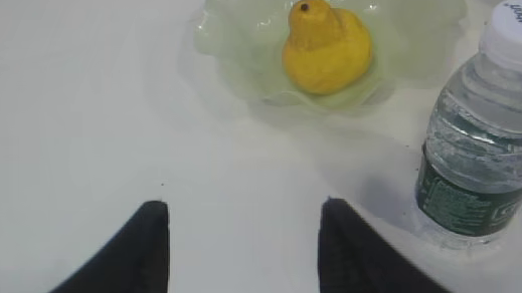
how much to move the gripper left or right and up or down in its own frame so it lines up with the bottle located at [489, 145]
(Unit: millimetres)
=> right by 123 and down by 35
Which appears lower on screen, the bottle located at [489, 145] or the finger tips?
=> the finger tips
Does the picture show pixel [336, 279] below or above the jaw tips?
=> below
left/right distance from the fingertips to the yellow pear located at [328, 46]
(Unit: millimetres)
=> right by 69
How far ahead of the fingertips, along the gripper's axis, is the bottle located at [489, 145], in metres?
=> 0.123
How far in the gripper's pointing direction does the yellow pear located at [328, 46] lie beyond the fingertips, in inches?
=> 10.9
